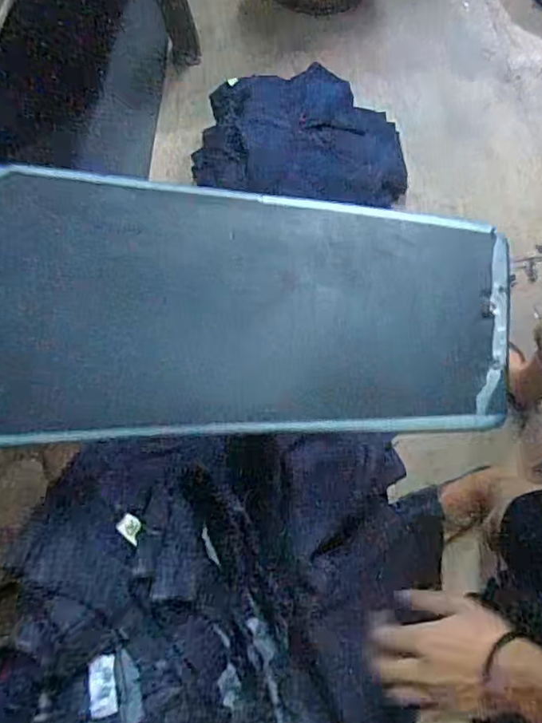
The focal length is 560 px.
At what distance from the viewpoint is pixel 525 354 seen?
1.287 m

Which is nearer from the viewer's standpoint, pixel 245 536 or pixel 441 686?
pixel 441 686

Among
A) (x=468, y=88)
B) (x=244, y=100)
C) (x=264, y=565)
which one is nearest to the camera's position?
(x=264, y=565)

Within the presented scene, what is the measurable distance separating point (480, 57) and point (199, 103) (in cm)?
87.9

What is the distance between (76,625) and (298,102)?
1.168 meters

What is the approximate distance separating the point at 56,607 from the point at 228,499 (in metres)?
0.173

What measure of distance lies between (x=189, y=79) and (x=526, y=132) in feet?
3.237

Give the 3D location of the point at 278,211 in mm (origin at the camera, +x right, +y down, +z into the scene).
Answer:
(9, -139, 487)

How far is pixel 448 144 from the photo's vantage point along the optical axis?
4.877ft

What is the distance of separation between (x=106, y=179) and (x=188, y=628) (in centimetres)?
41.9

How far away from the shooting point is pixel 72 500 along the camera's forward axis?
0.574m

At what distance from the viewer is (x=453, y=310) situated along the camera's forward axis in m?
0.475

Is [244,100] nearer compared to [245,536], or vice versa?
[245,536]

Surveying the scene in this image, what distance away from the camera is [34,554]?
22.09 inches

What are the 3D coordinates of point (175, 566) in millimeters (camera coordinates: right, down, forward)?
(-86, 183, 587)

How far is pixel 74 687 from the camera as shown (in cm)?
54.0

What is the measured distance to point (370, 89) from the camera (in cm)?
157.2

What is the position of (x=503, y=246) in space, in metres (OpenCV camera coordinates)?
(0.205, -0.105, 0.467)

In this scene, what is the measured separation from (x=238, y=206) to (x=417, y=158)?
1.130m

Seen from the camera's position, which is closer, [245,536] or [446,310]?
[446,310]

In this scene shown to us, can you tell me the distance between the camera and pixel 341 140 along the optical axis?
4.467ft

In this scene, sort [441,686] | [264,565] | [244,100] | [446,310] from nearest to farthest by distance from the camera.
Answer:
[446,310], [441,686], [264,565], [244,100]

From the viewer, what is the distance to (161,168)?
1.532 meters
